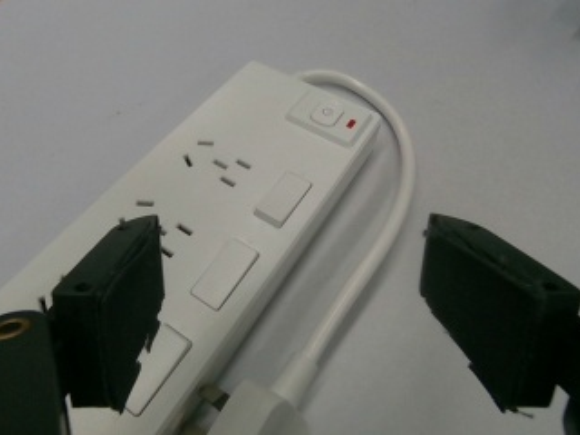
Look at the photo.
Question: If someone named the wrong side of the switch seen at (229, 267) for the power button seen at (325, 115) from the camera's view, which side would a correction say: right or left?
Answer: right

Question: With the origin at the switch and x increasing to the left in the image, is the power button seen at (325, 115)'s x coordinate negative or positive?
Answer: negative

